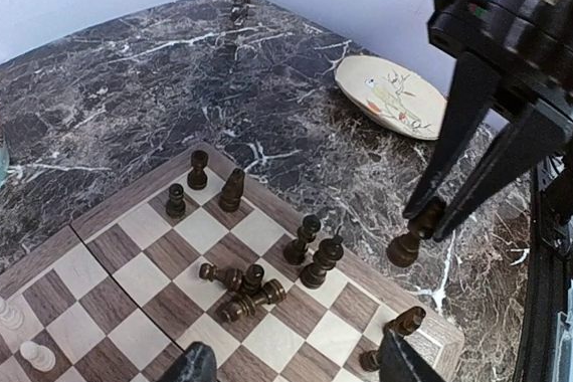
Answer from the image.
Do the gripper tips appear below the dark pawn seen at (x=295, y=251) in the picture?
Yes.
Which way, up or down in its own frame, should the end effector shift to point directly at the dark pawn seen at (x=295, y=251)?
It's down in the gripper's frame.
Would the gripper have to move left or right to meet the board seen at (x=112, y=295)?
Easy: left.
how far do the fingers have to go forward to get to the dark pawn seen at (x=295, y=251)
Approximately 135 millimetres.
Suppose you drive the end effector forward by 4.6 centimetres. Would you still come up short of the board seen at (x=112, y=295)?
Yes.
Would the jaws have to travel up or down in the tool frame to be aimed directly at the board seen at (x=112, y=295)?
Shift down.
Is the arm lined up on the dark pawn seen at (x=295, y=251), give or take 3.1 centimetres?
No.
